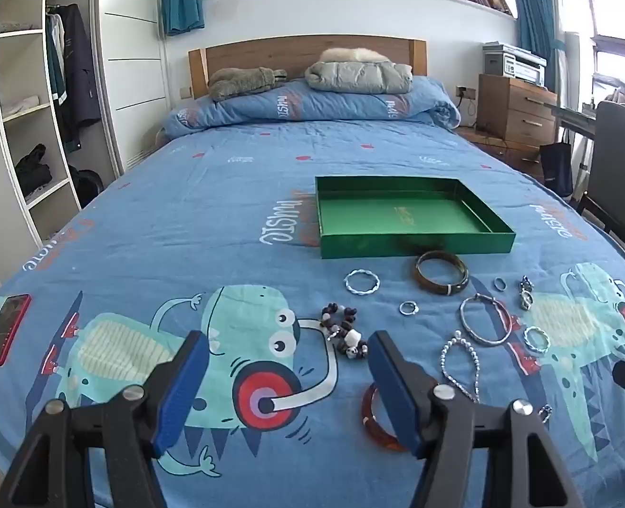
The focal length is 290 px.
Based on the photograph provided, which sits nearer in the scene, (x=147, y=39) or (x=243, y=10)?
(x=147, y=39)

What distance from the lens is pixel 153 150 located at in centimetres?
155.7

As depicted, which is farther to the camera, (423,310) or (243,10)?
(243,10)

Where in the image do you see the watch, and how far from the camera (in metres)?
(524, 292), 0.301 metres

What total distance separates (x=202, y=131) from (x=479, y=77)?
193.3cm

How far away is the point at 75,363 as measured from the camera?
237mm

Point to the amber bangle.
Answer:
[372, 424]

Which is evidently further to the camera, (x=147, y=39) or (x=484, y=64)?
(x=484, y=64)

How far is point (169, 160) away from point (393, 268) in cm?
90.1

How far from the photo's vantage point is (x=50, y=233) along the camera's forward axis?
106.4 cm

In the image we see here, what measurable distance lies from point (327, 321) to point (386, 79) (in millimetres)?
1394

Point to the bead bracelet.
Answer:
(343,328)

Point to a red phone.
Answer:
(4,328)

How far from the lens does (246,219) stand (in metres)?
0.478

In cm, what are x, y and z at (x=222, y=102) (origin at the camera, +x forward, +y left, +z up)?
(129.0, 44.3, 77.6)

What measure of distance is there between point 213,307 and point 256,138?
2.932 feet

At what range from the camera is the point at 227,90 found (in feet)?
4.142

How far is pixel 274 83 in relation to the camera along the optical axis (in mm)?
1319

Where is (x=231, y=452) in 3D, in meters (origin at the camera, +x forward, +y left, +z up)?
(0.189, 0.062, -0.159)

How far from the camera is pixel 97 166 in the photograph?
1241 millimetres

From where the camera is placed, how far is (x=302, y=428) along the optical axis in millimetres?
208
